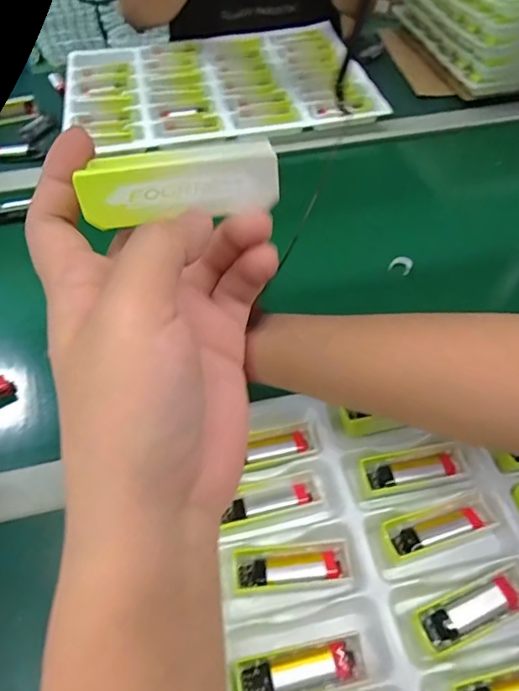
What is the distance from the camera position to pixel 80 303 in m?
0.173

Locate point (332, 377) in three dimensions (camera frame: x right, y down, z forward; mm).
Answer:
(47, 21, 324)

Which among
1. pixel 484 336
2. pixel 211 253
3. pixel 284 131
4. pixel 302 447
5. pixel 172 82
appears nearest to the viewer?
pixel 211 253

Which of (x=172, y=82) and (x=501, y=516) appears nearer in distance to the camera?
(x=501, y=516)

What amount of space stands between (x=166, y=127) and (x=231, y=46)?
28.2cm

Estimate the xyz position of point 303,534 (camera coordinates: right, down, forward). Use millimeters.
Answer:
(31, 134, 356)

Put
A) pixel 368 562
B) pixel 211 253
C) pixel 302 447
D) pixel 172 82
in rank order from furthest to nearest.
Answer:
pixel 172 82
pixel 302 447
pixel 368 562
pixel 211 253

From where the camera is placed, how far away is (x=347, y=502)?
365mm

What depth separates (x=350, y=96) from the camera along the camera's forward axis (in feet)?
2.475

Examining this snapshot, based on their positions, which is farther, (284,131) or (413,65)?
(413,65)

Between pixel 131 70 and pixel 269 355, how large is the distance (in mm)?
711

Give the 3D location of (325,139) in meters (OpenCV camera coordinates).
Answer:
(0.095, -0.297, 0.724)

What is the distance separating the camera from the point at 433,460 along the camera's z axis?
0.388 m

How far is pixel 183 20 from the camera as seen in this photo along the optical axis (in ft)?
3.068

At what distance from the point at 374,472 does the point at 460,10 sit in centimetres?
77.1

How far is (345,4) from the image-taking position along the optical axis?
2.801ft

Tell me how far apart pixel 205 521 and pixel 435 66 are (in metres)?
0.911

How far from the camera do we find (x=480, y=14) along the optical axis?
74.1cm

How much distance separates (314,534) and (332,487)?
0.133 ft

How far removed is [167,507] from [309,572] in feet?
0.720

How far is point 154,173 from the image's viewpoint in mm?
192

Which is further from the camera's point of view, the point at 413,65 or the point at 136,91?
the point at 413,65

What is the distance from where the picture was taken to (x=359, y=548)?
13.68 inches
